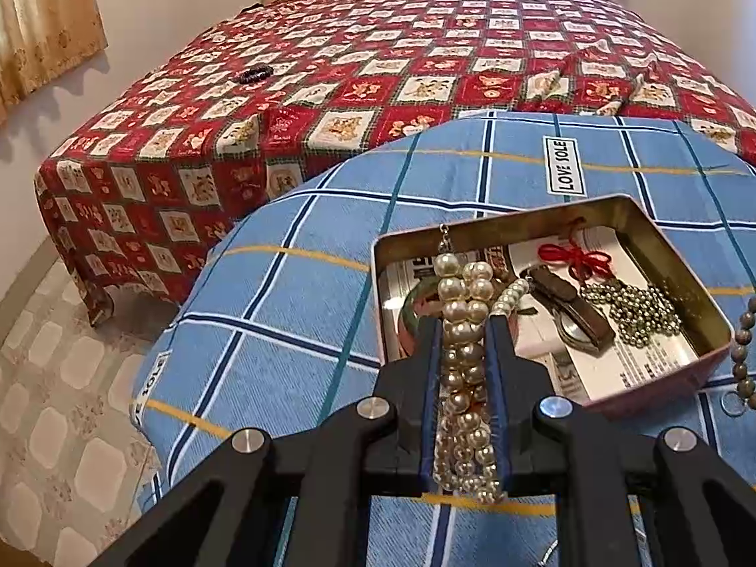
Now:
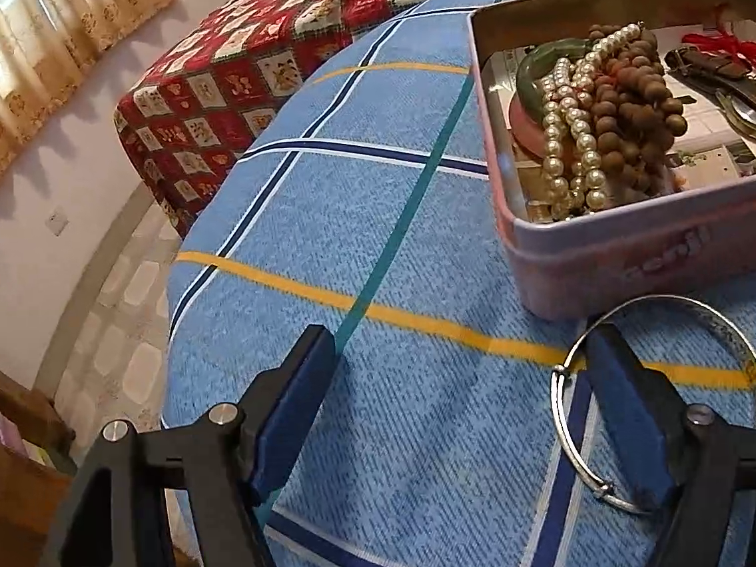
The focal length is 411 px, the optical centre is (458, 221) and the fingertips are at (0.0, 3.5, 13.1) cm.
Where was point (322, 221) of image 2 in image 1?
[269, 398]
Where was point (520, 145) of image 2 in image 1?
[404, 350]
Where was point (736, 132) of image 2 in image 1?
[562, 341]
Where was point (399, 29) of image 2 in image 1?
[314, 208]
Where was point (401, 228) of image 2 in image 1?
[325, 410]
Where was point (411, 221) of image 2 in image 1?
[332, 405]
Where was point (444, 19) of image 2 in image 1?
[351, 205]
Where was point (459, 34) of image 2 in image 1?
[362, 227]
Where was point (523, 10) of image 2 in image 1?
[412, 236]
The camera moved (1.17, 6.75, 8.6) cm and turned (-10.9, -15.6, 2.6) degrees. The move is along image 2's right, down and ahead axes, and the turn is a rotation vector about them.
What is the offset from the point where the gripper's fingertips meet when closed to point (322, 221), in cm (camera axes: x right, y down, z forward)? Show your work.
In image 1: (269, 398)
Lens distortion: too large to triangulate
Depth ≈ 17.0 cm
Right of the camera ≈ -5.9 cm
Down from the camera ≈ 0.0 cm
Offset = (right, down, depth) - fingertips = (-5.9, 0.0, 17.0) - (0.0, 3.5, 13.1) = (-5.9, -3.5, 3.9) cm
Between the fingers? no
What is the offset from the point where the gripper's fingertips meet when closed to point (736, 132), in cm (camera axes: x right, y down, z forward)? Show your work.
In image 1: (562, 341)
Lens distortion: too large to triangulate
Depth ≈ 15.4 cm
Right of the camera ≈ 12.7 cm
Down from the camera ≈ -4.1 cm
Offset = (right, down, depth) - fingertips = (12.7, -4.1, 15.4) - (0.0, 3.5, 13.1) = (12.7, -7.6, 2.3) cm
Between the fingers? no
